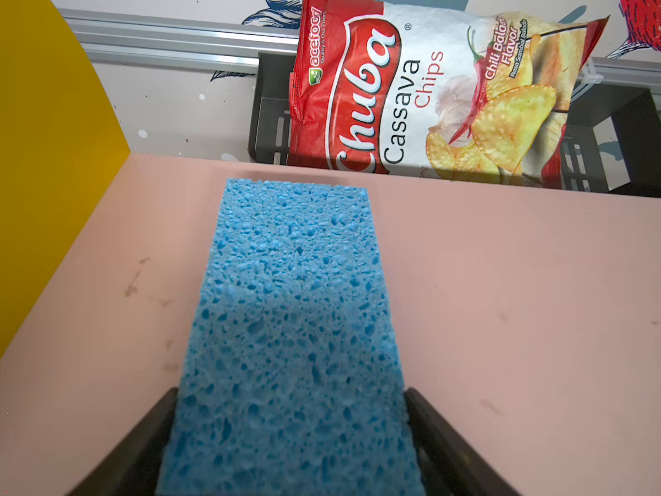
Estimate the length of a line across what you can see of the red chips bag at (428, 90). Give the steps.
True size: about 24.5 cm
Opposite edges: (290, 79), (569, 103)
Size in the image = sqrt((569 - 290)^2 + (103 - 79)^2) = 280 px
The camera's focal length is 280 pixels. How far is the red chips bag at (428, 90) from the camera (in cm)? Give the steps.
Depth = focal length * true size / size in the image = 280 * 24.5 / 280 = 24.5 cm
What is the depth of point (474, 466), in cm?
6.3
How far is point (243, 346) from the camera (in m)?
0.095
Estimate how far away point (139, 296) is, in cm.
12.3
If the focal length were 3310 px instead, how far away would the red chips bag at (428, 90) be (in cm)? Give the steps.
Depth = focal length * true size / size in the image = 3310 * 24.5 / 280 = 289.6 cm
